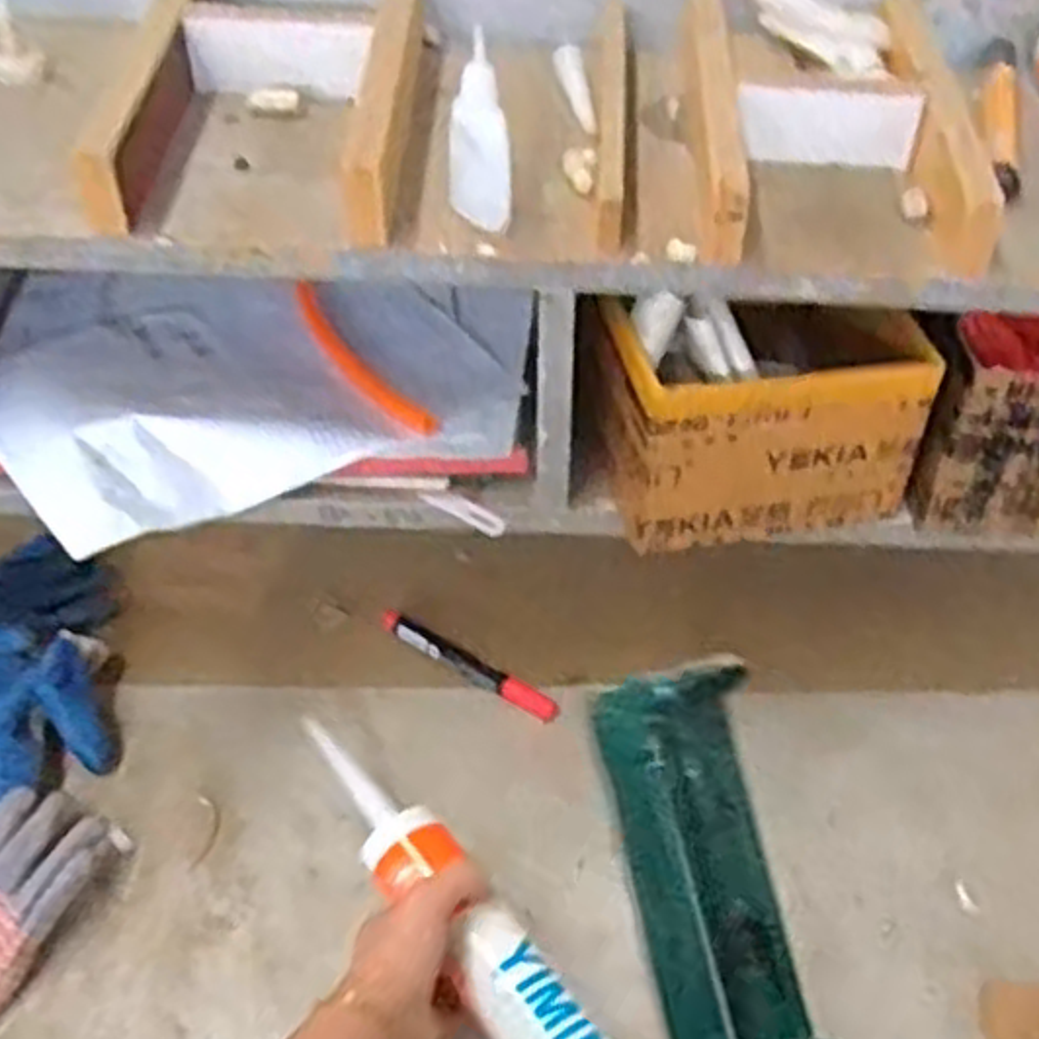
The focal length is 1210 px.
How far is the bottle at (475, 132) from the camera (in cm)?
57.8
